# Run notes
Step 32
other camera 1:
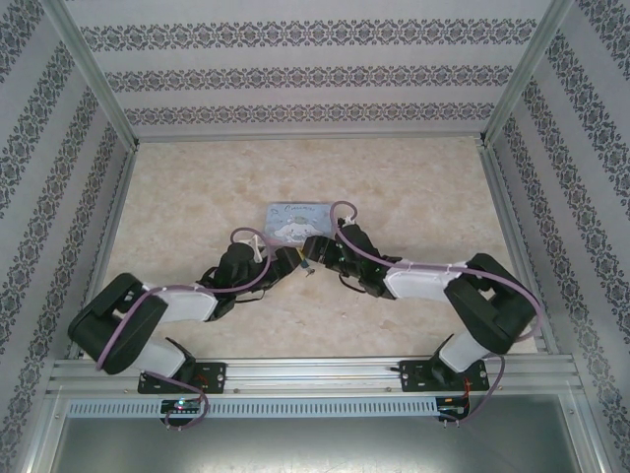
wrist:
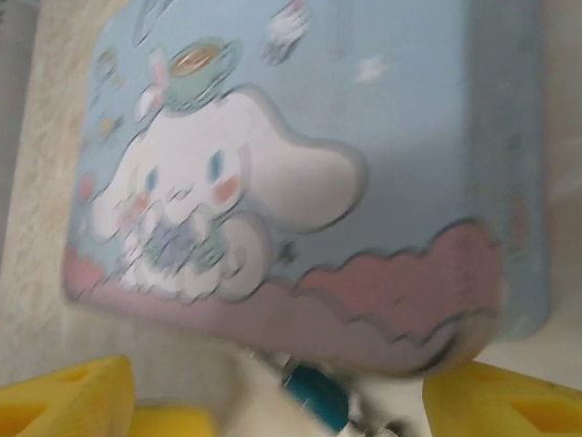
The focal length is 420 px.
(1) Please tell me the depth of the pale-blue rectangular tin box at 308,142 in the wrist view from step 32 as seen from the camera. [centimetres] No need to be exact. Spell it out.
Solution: nine centimetres
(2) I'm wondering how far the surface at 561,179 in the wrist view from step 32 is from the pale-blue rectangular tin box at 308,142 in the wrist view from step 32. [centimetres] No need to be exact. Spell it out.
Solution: eight centimetres
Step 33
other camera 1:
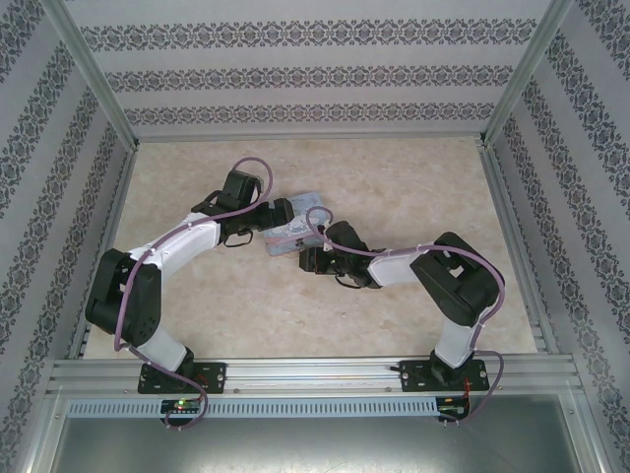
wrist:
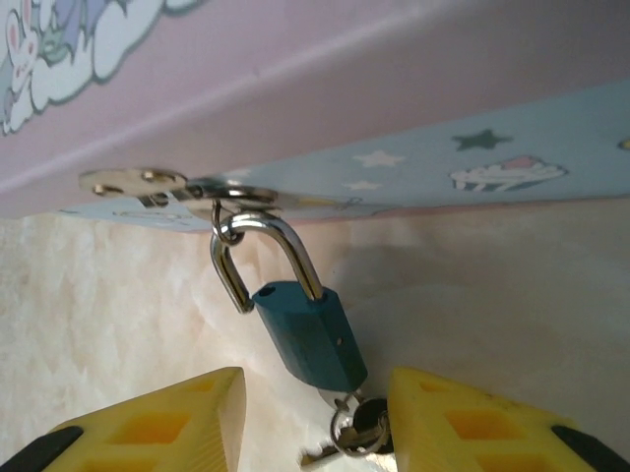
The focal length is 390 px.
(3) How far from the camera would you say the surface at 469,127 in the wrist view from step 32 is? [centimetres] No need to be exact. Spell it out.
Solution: seven centimetres
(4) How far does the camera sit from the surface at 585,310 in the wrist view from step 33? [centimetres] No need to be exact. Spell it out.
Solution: eight centimetres
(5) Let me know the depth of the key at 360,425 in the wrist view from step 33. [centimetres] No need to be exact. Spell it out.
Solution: ten centimetres
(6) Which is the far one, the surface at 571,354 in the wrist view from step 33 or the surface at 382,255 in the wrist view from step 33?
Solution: the surface at 382,255 in the wrist view from step 33
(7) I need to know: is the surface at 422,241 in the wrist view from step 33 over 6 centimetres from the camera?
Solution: yes
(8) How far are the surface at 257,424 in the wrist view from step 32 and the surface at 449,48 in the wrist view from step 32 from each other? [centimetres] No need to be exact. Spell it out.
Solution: seventeen centimetres
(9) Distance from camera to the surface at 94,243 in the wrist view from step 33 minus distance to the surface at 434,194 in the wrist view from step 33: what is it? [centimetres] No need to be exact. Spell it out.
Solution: thirteen centimetres
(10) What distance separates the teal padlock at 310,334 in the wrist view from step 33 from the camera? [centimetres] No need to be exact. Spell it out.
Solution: eight centimetres
